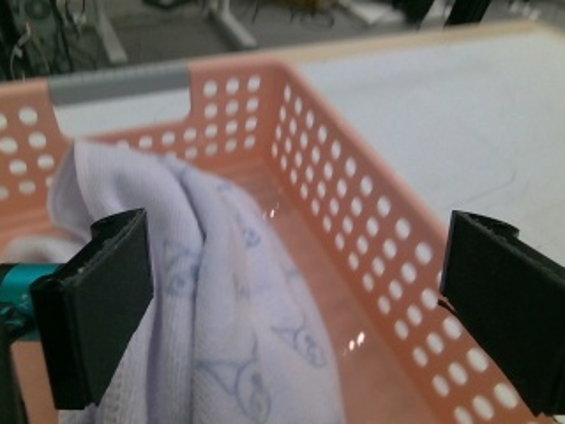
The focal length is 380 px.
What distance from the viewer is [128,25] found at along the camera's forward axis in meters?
1.83

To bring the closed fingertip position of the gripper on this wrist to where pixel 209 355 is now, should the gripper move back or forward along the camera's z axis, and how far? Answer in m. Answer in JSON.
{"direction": "forward", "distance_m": 0.034}

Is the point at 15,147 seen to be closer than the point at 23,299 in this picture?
No

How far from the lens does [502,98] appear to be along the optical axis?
0.44 m

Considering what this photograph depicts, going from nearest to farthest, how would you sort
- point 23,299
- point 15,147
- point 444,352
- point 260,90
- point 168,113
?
point 23,299 → point 444,352 → point 15,147 → point 260,90 → point 168,113

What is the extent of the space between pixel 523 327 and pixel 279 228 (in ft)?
0.64

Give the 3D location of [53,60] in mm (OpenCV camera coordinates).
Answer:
(-867, -573, 1393)

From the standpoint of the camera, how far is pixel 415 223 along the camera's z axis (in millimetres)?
181

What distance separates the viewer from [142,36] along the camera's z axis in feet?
5.83

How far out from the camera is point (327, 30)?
2.07m

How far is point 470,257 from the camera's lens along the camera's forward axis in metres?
0.09

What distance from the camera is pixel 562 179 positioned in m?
0.35

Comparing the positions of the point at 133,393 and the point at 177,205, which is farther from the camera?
the point at 177,205

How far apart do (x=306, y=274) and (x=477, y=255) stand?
161mm

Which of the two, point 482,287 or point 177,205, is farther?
point 177,205

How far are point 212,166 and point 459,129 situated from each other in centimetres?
25.2

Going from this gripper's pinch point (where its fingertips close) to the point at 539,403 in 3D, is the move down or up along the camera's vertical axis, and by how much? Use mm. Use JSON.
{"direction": "down", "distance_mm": 26}

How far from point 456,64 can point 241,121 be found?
1.137 ft

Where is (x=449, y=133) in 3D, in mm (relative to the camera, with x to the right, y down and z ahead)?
(160, -76, 379)

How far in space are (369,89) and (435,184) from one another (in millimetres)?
145

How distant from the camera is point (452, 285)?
0.10 metres

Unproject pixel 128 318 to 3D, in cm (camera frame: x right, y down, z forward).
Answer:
(-3.3, 2.3, 8.0)

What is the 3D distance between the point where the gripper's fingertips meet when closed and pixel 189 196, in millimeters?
99

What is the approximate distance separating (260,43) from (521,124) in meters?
1.66

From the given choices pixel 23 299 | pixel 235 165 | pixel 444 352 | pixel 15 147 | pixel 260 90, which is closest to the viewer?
pixel 23 299

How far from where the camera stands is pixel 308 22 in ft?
6.91

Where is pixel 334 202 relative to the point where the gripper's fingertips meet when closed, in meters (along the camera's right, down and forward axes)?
(0.028, -0.013, 0.121)
